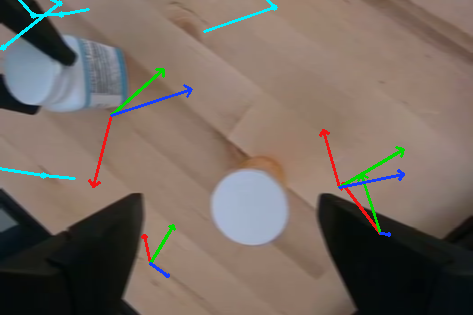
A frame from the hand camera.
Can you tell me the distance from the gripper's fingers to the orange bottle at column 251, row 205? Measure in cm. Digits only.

6.2

